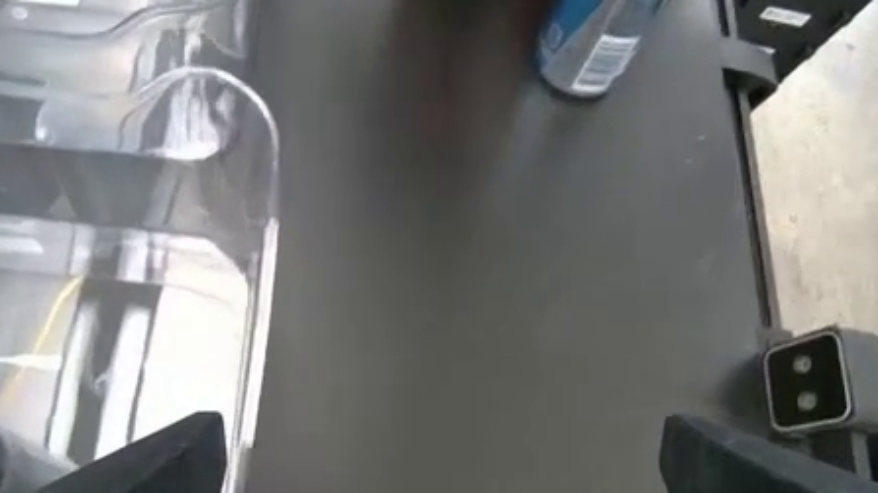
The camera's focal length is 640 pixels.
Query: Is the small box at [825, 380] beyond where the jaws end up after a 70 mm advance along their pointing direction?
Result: Yes.
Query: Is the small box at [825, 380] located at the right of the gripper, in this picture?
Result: Yes.
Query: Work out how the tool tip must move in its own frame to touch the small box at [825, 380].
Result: 188 mm to the right; 63 mm down; 171 mm forward.
